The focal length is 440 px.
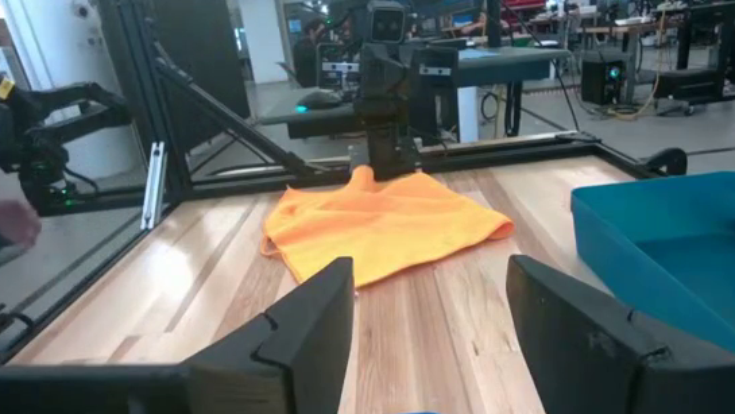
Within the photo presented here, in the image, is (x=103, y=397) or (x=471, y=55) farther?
(x=471, y=55)

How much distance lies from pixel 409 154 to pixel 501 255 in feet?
1.045

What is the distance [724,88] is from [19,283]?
4.990 metres

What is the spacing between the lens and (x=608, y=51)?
12.682 feet

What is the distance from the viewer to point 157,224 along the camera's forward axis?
0.657 meters

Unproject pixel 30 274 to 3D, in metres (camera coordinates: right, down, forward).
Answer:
(-0.406, 0.081, 0.542)

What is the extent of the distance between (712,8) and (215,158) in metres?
4.319

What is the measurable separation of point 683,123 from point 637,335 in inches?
166.13

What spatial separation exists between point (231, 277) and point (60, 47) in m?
3.055

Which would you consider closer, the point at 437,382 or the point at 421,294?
the point at 437,382

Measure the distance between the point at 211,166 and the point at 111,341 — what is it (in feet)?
1.499

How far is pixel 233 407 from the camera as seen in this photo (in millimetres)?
44

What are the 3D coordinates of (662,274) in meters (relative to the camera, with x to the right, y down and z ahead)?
(0.202, 0.046, 0.289)

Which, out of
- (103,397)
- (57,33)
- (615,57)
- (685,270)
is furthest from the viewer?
(615,57)

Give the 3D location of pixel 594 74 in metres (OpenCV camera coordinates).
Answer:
(2.127, -1.238, 3.948)

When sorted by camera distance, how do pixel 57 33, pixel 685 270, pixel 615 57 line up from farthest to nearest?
pixel 615 57, pixel 57 33, pixel 685 270

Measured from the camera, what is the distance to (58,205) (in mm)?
672

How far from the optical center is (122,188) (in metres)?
0.722

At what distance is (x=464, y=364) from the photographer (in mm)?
316

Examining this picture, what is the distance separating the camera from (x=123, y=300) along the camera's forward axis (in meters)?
0.463

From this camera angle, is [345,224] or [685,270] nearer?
[685,270]

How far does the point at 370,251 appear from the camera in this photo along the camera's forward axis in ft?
1.579

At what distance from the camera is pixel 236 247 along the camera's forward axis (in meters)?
0.546
